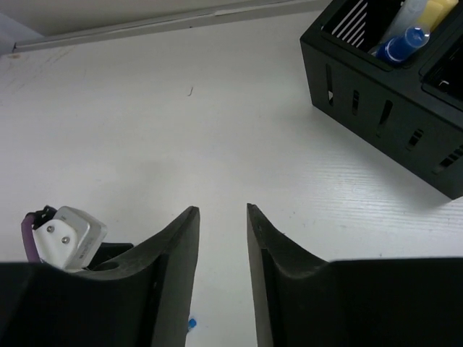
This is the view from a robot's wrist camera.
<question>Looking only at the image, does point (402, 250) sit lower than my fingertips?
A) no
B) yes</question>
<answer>B) yes</answer>
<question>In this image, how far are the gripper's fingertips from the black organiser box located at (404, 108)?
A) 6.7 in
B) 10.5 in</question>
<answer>A) 6.7 in</answer>
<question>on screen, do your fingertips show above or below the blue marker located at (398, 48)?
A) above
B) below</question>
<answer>B) below</answer>
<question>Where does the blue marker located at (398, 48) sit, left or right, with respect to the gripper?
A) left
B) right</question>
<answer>B) right</answer>
